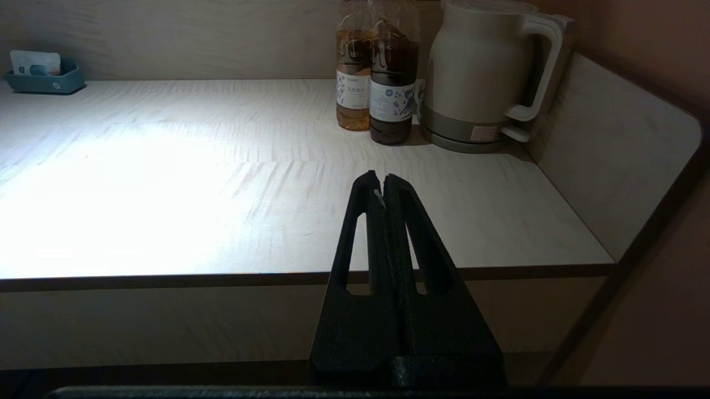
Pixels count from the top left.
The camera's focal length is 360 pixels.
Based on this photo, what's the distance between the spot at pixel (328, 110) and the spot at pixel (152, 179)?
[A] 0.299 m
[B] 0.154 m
[A] 0.299 m
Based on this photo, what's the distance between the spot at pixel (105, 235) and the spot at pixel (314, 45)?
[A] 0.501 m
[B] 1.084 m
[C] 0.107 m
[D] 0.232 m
[A] 0.501 m
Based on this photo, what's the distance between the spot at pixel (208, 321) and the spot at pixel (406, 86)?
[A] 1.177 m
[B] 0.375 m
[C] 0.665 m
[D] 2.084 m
[B] 0.375 m
